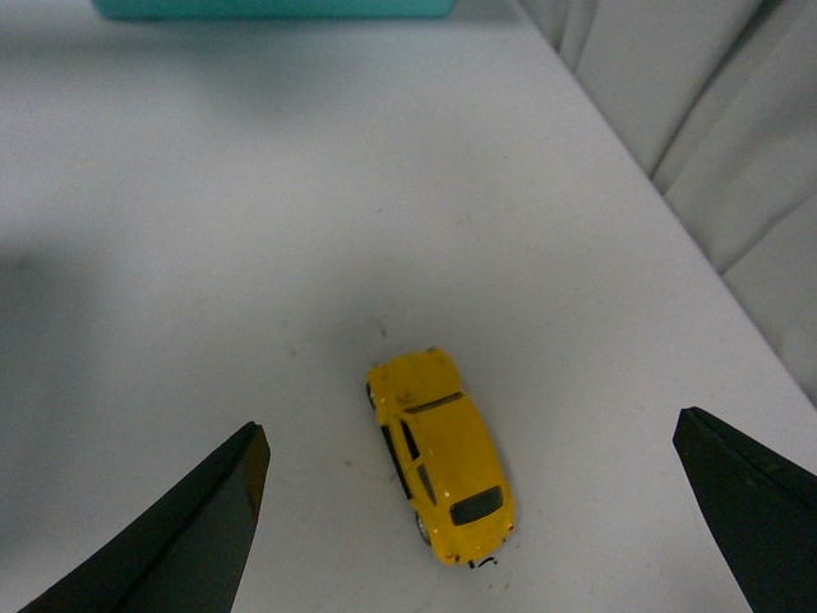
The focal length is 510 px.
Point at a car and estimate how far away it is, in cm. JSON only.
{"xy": [443, 454], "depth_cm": 22.5}
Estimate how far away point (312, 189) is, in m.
0.34
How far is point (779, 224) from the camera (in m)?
0.32
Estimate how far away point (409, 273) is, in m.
0.32
